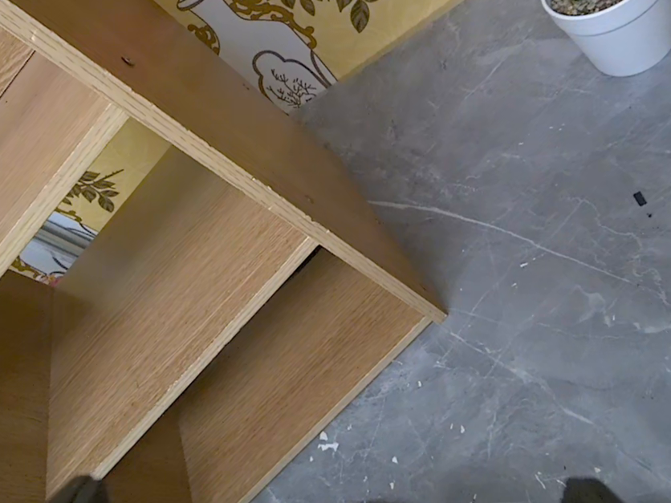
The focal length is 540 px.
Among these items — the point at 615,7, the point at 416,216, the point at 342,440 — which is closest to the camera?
the point at 615,7

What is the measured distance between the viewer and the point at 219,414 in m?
0.57

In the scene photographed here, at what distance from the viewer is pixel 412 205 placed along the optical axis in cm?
54.5

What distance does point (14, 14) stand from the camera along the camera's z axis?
0.22 meters

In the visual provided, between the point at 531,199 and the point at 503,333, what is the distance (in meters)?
0.11

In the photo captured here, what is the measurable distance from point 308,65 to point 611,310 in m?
0.46

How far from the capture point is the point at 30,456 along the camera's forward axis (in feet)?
1.49

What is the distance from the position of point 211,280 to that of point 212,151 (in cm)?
13.3

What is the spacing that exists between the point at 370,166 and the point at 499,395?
27.6cm

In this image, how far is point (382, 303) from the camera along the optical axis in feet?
1.64

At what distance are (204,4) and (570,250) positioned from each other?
474mm

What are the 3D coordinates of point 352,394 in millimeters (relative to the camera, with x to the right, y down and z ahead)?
(15, 114, 489)

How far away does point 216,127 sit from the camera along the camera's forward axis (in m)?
0.33

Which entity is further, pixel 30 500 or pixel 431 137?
pixel 431 137

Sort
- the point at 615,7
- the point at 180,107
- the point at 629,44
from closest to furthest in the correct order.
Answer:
the point at 180,107, the point at 615,7, the point at 629,44

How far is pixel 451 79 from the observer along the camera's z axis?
1.905 feet

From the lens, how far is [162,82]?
0.30 metres

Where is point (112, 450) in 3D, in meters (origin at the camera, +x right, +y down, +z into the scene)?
(-0.161, 0.132, 0.402)

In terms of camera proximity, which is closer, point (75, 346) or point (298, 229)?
point (298, 229)

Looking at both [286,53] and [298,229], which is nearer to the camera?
[298,229]

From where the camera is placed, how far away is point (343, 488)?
18.62 inches

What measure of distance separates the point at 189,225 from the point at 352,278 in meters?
0.17

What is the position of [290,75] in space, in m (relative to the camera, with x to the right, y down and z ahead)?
(-0.060, -0.220, 0.703)
